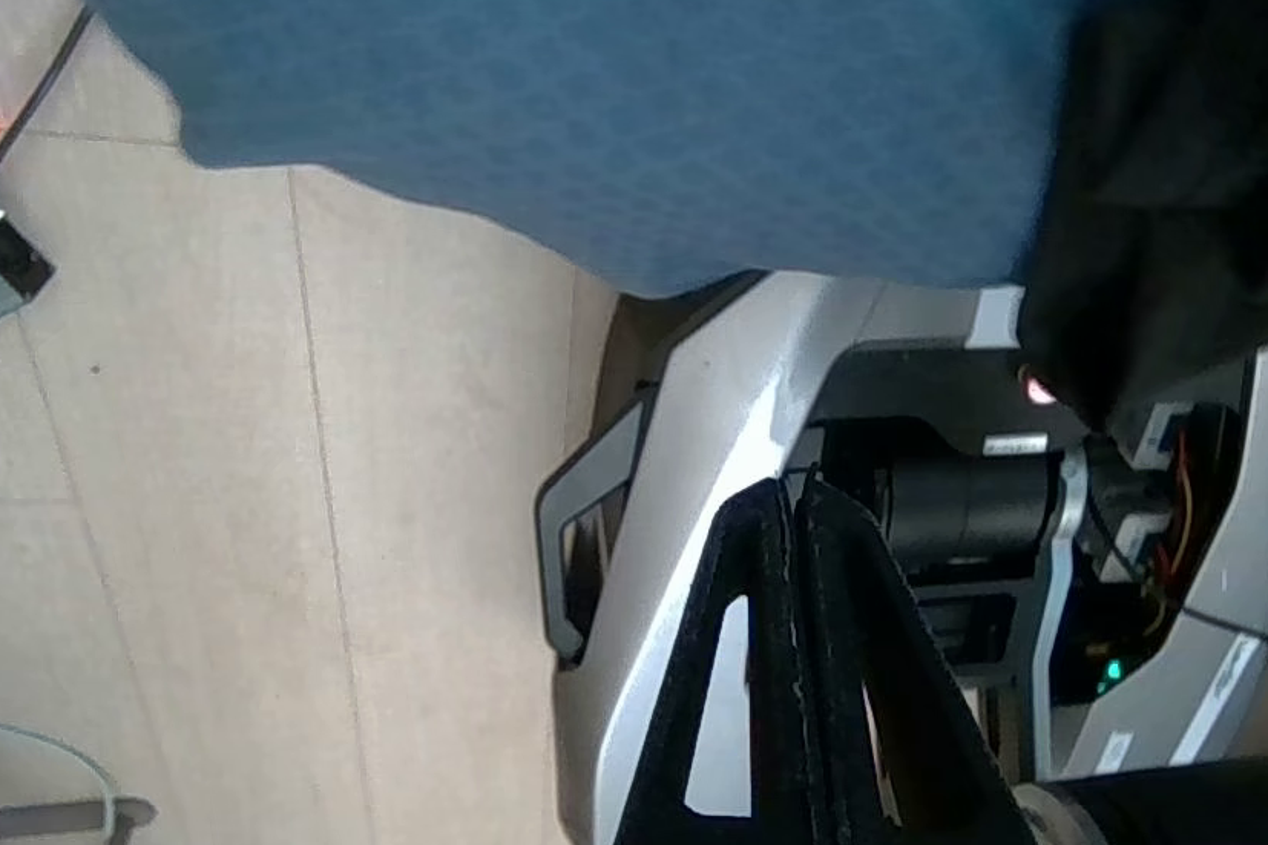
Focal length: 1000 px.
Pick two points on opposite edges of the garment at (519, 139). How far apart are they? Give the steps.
Real size ≈ 16.1 cm
Edge pixels: (183, 139), (1047, 139)
Size in the image = 1047 − 183 = 864 px
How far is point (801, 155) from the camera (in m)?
0.164
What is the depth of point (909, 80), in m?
0.151
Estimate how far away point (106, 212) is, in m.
0.680
